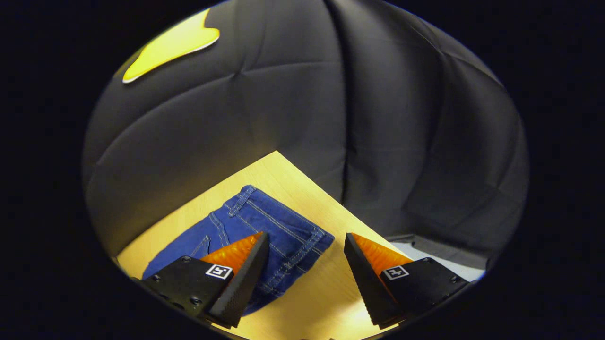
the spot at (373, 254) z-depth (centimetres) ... 9
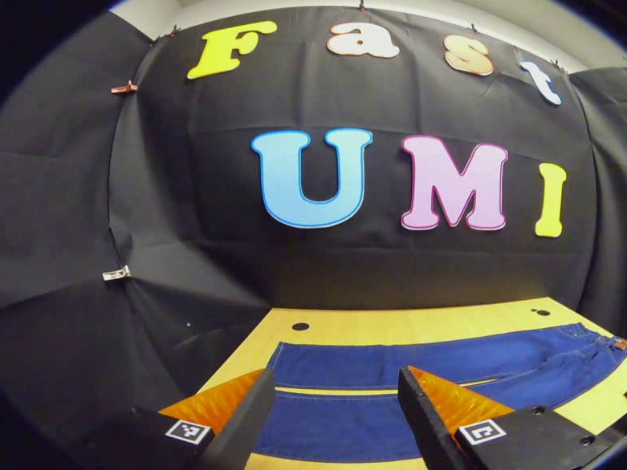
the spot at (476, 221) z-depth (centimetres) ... 63
